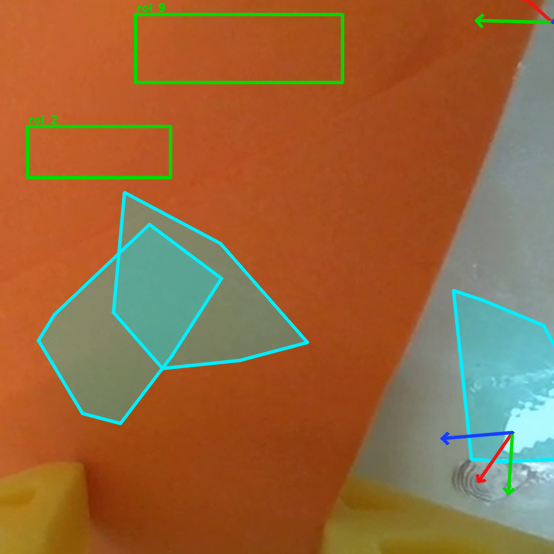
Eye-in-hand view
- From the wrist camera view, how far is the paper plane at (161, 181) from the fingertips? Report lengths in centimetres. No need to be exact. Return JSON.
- {"estimate_cm": 4}
